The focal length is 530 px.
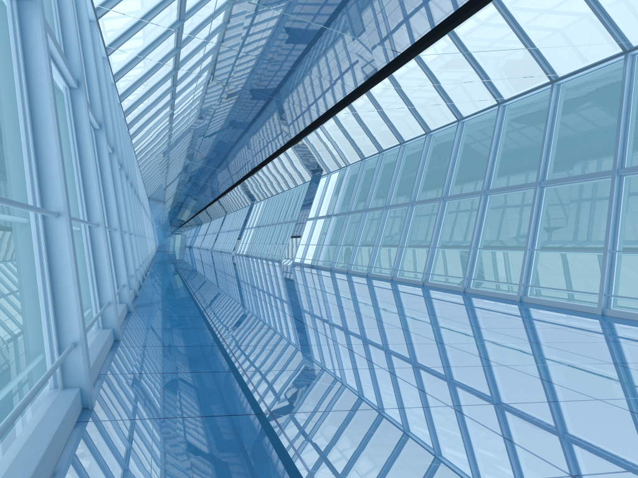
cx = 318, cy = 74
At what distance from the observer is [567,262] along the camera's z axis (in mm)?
40774

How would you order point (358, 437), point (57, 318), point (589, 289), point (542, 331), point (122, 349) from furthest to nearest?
point (589, 289)
point (542, 331)
point (122, 349)
point (57, 318)
point (358, 437)

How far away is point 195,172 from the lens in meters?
24.3

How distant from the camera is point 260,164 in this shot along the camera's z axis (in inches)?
767

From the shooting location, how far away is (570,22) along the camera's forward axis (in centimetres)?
731

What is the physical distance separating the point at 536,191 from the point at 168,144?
1295 centimetres

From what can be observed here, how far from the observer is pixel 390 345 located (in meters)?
4.75

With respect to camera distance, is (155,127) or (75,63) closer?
(75,63)

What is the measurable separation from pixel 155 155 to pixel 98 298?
1848 centimetres

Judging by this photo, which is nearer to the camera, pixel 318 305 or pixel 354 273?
pixel 318 305

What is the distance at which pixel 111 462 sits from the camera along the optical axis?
80.0 inches

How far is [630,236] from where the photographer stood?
43721 millimetres

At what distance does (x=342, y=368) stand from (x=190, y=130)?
42.3ft

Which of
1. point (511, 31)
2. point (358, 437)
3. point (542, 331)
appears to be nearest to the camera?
point (358, 437)

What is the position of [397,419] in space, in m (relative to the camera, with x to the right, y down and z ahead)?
(0.40, 1.75, 2.68)

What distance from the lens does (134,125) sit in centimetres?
1729

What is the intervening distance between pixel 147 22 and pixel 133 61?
2413 mm

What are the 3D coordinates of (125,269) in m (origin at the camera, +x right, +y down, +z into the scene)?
(-2.36, 2.37, 6.43)

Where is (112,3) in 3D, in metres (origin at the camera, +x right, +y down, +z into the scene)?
(-3.29, -1.14, 8.42)

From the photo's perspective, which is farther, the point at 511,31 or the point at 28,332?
the point at 28,332

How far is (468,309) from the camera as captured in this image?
8.07m

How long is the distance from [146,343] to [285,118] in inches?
319

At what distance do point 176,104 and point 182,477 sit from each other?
1199cm
